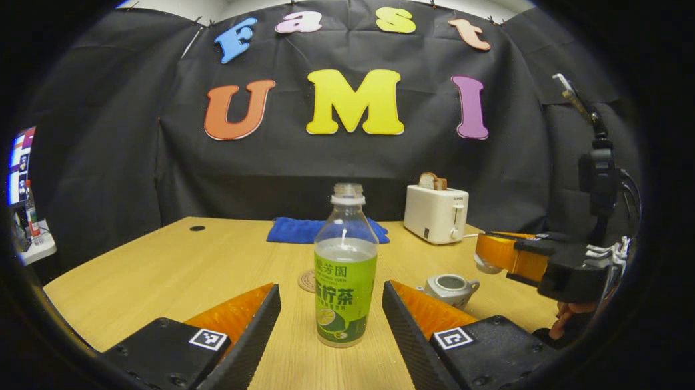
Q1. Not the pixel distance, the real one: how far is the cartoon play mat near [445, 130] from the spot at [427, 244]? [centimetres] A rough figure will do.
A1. No cartoon play mat in view, so I can't say.

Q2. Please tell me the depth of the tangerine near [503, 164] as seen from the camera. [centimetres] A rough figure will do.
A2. I can't see the tangerine here.

